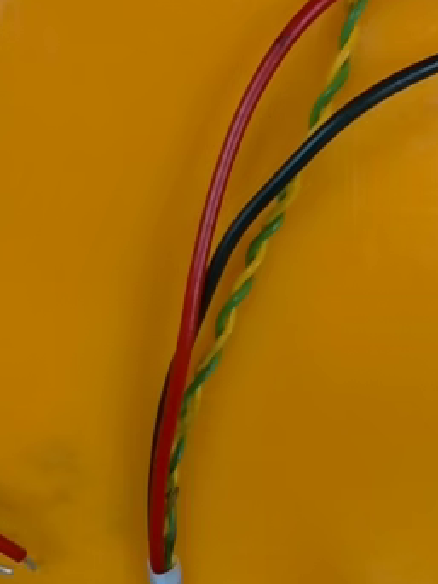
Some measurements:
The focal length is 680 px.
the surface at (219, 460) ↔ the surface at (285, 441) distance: 10 mm.
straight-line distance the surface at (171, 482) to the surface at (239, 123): 47 mm.
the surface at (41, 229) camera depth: 85 mm.
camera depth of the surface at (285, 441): 92 mm.
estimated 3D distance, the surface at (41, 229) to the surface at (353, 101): 40 mm.
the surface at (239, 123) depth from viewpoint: 81 mm.
